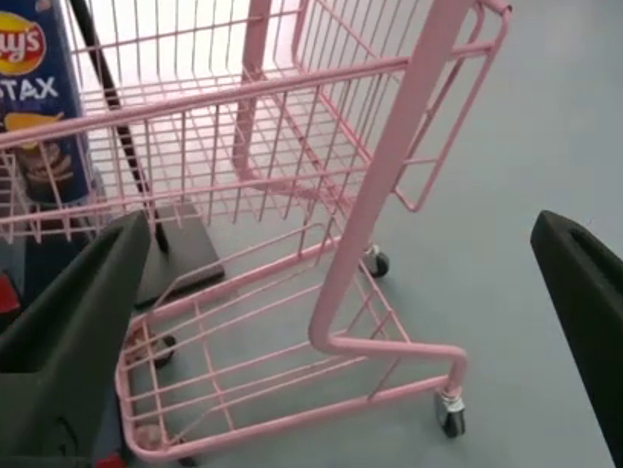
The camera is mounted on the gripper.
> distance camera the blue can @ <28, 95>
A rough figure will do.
~0.40 m
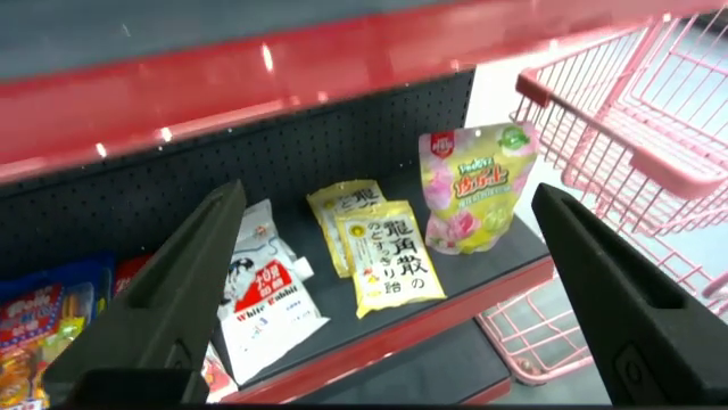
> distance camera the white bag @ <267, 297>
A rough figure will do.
~0.51 m
